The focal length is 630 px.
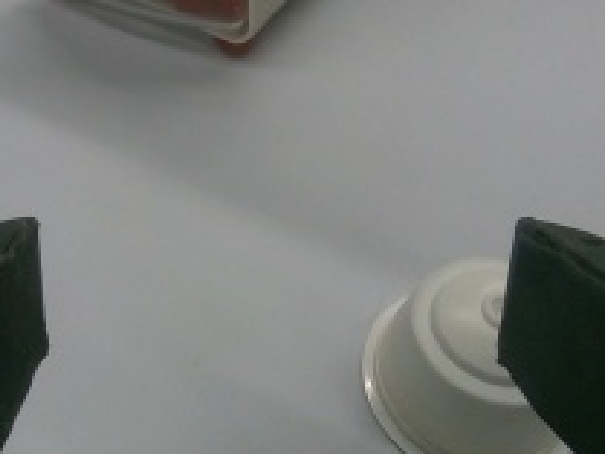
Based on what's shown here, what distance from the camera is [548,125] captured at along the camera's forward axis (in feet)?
0.768

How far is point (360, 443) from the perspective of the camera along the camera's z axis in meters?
0.162

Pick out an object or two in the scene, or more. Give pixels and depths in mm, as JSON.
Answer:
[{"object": "small white capsule cup", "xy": [455, 388], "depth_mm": 142}]

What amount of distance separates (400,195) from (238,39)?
0.082m

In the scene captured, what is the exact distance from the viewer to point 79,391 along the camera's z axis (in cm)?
16.4

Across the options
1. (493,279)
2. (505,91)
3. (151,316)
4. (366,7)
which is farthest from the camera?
(366,7)

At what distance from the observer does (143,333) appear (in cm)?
17.5

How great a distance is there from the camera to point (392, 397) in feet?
0.530

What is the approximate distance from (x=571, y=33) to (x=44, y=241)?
0.220m

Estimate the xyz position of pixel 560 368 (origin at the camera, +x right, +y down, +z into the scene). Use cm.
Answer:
(3.3, 1.9, 8.9)

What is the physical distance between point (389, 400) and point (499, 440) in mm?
26

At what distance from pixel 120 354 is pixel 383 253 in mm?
84

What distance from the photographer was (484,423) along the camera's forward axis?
14.5 cm

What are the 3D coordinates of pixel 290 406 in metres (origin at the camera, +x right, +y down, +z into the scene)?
(-0.004, 0.046, 0.166)

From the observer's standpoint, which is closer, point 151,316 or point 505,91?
point 151,316

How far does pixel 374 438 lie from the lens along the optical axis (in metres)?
0.163

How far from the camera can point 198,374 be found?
0.169m

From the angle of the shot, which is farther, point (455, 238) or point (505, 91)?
point (505, 91)
